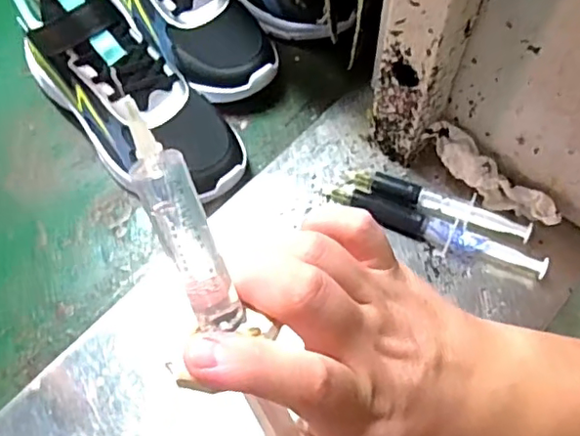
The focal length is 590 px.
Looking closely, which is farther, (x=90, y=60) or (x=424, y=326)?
(x=90, y=60)

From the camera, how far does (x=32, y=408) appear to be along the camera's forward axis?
1.311ft

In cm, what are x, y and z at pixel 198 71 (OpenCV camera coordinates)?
(-8.1, -13.0, 52.4)

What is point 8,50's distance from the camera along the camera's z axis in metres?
0.593

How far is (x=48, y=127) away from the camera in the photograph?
54.9 cm

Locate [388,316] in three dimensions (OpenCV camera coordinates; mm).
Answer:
(39, 39, 234)

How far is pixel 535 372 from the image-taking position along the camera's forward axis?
0.822ft

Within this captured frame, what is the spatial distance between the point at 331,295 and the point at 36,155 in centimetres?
41.5

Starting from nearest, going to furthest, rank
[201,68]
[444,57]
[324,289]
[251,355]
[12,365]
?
[251,355]
[324,289]
[444,57]
[12,365]
[201,68]

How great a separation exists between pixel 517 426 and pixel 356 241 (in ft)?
0.332

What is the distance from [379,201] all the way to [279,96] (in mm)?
162

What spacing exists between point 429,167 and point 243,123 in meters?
0.174

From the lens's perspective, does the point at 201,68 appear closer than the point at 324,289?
No

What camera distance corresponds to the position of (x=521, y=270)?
434 millimetres

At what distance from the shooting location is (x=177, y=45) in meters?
0.526

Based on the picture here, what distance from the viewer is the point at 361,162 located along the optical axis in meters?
0.482

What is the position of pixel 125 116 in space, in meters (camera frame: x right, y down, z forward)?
(-0.131, -0.080, 0.468)

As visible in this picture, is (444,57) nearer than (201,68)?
Yes

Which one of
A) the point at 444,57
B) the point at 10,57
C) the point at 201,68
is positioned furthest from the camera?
the point at 10,57

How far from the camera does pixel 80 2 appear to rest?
443mm

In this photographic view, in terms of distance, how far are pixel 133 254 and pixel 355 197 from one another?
19.0 cm

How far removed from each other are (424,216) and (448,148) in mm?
61

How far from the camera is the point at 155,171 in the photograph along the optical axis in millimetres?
475
